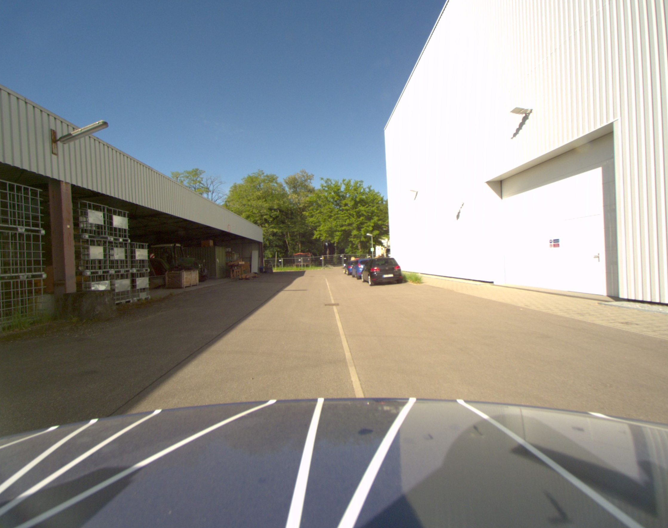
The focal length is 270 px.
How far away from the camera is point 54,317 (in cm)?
705

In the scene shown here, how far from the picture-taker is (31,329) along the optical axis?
6.38 metres

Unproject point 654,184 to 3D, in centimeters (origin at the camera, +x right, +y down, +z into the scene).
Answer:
(671, -167, 605)

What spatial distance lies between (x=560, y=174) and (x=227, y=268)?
2411 centimetres

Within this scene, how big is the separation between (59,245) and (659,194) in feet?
47.8

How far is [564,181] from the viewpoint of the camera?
8875 millimetres

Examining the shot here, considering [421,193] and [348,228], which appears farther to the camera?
[348,228]

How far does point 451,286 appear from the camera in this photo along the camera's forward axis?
1297 cm

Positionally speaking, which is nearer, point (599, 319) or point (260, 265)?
point (599, 319)

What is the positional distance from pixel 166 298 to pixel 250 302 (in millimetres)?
4516

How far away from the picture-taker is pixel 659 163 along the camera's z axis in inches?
234

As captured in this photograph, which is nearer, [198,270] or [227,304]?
[227,304]

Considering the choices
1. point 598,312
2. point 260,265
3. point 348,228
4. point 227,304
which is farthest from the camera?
point 348,228

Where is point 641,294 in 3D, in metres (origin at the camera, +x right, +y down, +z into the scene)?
(6.80, 0.67, 6.38)

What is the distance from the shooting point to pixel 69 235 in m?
7.39

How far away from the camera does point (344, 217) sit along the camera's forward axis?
4683 cm

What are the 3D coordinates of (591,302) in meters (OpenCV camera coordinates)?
(7.08, 1.06, 7.88)

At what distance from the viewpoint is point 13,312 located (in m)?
6.82

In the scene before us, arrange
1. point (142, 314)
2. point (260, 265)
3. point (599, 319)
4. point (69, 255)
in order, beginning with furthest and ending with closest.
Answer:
point (260, 265) → point (142, 314) → point (69, 255) → point (599, 319)

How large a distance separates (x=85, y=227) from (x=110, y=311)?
2828 mm

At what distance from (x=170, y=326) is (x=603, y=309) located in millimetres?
10731

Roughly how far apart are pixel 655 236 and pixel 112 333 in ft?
40.4

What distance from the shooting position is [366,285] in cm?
1603
